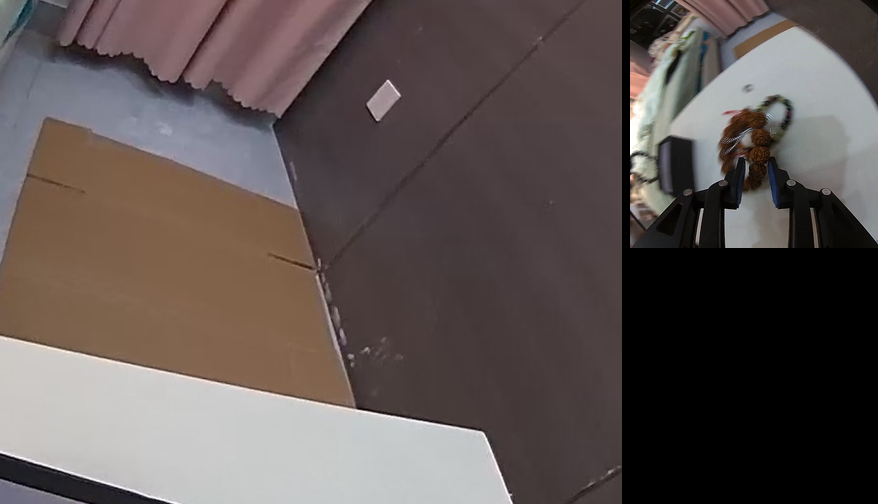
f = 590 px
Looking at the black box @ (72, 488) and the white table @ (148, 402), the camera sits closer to the black box.
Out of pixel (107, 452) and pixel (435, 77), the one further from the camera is pixel (435, 77).
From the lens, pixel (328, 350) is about 118.0 cm away.
